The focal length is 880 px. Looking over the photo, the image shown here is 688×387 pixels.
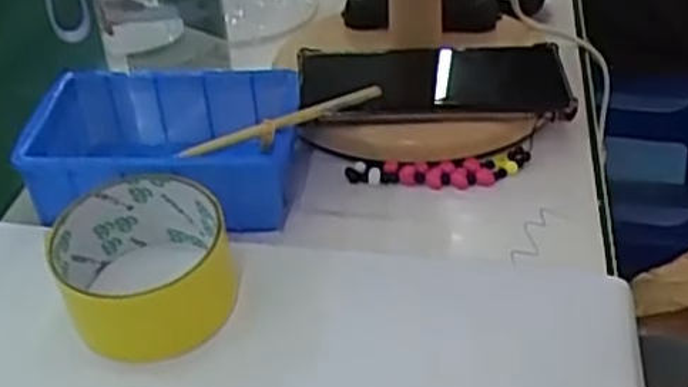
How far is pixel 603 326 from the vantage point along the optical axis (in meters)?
0.41

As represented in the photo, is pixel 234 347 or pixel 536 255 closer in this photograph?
pixel 234 347

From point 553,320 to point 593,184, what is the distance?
11.7 centimetres

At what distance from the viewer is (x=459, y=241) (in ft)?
1.52

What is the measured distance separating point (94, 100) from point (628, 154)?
4.547ft

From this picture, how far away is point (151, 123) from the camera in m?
0.55

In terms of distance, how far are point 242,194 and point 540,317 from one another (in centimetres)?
16.6

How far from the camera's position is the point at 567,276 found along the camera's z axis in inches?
17.09

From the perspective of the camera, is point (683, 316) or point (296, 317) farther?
point (683, 316)

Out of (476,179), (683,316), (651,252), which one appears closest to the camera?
(476,179)

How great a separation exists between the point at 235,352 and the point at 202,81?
184 mm

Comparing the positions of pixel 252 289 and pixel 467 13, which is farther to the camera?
pixel 467 13

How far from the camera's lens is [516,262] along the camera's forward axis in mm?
454

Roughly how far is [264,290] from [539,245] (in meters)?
0.15

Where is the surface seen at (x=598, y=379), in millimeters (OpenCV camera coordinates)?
(113, 83, 390)

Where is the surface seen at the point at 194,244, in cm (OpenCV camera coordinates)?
(-7.9, 2.7, 46.8)

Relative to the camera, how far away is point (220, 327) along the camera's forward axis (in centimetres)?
42.2

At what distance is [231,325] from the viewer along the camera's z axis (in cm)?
42.5

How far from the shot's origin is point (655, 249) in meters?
1.46

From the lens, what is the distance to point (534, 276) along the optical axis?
44.0cm

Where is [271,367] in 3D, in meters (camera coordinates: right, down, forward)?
(-0.034, 0.081, 0.407)

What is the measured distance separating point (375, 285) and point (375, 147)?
0.11 meters

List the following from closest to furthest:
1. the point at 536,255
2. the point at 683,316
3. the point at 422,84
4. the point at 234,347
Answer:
the point at 234,347 → the point at 536,255 → the point at 422,84 → the point at 683,316
